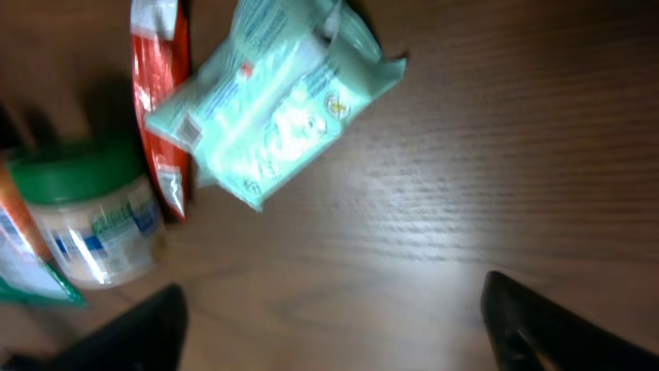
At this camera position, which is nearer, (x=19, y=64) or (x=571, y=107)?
(x=571, y=107)

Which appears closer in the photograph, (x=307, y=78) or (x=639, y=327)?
(x=307, y=78)

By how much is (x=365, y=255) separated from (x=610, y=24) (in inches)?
6.29

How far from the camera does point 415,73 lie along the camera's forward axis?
155 millimetres

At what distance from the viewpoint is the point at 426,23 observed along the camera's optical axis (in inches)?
5.67

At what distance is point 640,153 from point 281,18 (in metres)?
0.162

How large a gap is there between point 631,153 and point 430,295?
0.126 metres

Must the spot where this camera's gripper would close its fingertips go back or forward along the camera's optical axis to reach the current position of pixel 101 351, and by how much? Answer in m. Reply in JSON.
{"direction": "back", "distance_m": 0.033}

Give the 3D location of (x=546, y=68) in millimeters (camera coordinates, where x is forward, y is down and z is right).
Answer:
(138, -48, 92)

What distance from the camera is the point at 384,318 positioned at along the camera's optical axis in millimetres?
233

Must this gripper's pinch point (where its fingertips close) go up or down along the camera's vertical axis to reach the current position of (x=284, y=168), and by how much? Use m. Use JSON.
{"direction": "up", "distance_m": 0.043}

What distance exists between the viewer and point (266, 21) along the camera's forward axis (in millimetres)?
136

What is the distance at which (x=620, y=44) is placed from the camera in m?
0.127

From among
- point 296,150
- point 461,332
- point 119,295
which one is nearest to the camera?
point 296,150

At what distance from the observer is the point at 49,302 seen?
0.395 metres

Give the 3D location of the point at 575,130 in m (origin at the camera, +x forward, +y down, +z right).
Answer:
(0.145, -0.023, 0.109)

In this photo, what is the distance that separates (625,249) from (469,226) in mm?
72

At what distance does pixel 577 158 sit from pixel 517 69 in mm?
50

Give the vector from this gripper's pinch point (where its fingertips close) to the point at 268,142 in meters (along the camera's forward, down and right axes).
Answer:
(0.071, -0.055, -0.029)

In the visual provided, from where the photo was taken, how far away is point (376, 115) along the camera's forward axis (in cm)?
16.9

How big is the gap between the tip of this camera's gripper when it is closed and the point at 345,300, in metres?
0.150

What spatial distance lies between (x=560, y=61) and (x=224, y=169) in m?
0.164

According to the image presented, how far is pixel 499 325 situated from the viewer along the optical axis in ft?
0.283

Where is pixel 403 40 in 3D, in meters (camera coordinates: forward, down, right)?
(0.150, -0.065, 0.035)

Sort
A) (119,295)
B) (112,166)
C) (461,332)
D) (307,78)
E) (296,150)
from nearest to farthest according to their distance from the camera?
1. (307,78)
2. (296,150)
3. (112,166)
4. (461,332)
5. (119,295)

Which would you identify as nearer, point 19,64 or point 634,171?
point 634,171

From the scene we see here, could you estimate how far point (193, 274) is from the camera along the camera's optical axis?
0.279 metres
